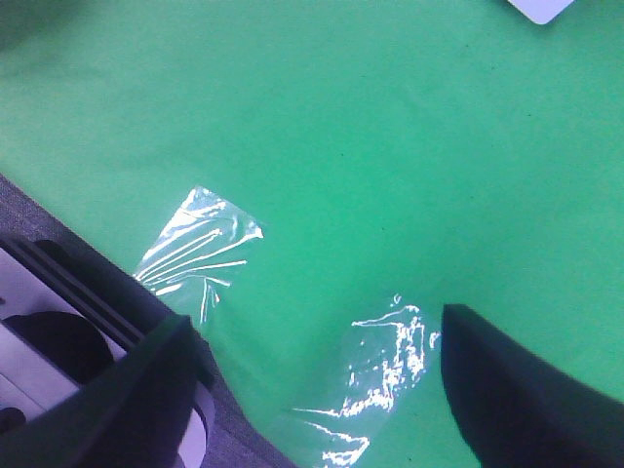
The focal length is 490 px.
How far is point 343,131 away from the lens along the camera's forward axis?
1.144 feet

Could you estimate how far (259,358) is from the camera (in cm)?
33.0

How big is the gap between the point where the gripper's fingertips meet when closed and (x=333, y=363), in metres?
0.221

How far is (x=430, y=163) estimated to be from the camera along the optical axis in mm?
350

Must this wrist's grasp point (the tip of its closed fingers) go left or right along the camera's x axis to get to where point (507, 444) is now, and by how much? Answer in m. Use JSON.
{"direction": "right", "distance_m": 0.035}

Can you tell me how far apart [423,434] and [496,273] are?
0.394 feet

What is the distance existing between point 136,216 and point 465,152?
23.5 cm

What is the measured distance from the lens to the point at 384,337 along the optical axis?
334 mm

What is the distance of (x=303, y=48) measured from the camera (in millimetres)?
353

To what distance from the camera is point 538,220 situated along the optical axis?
1.152 feet

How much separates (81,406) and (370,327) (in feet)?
0.887

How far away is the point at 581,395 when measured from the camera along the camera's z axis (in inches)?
3.08

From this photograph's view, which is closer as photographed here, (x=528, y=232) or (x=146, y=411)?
(x=146, y=411)

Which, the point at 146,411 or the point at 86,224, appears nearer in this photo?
the point at 146,411

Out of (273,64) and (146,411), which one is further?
(273,64)

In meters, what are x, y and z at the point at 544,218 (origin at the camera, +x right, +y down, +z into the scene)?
(0.166, 0.002, 0.352)

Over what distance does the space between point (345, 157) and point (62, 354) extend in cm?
47.6

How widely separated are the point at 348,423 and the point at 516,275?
6.08 inches

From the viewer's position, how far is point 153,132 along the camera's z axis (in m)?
0.338

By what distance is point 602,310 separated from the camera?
34.6 cm

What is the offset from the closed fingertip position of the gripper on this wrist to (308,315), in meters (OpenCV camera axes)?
(-0.003, 0.037, 0.212)

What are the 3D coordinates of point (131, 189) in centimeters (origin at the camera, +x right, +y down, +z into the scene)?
(-12.3, -1.8, 33.2)

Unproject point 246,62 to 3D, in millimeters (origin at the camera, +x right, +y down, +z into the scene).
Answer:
(-48, -109, 349)

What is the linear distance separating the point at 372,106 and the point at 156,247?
0.593 feet

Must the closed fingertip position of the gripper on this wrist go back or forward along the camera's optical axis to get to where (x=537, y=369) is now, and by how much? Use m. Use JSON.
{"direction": "back", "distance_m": 0.033}
